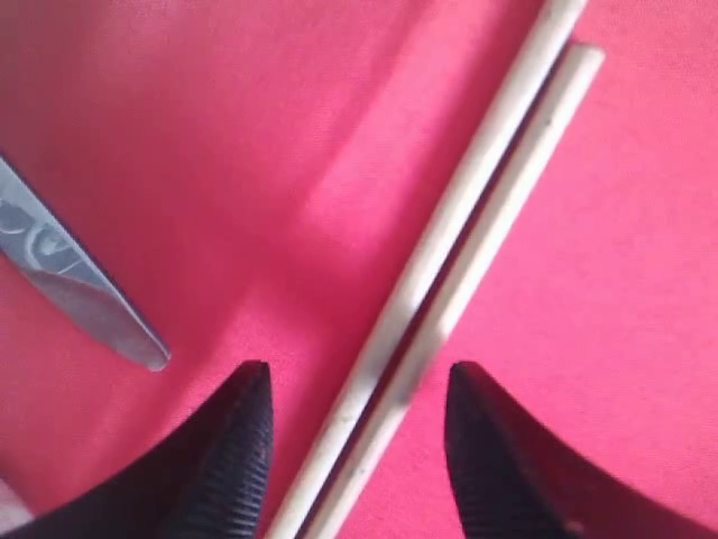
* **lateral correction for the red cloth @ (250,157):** left 23 millimetres
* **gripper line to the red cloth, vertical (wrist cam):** up 47 millimetres
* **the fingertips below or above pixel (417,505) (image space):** above
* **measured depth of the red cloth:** 123 millimetres
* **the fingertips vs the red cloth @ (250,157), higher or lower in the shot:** lower
